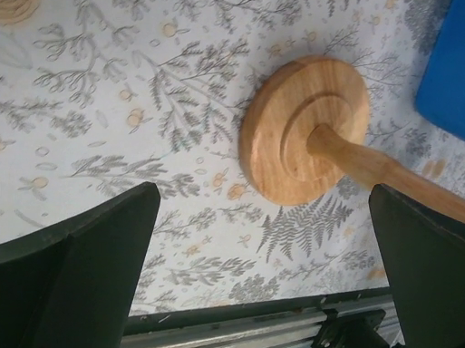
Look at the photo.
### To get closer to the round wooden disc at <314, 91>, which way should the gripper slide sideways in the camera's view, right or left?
right

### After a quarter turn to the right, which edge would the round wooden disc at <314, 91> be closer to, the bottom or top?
bottom

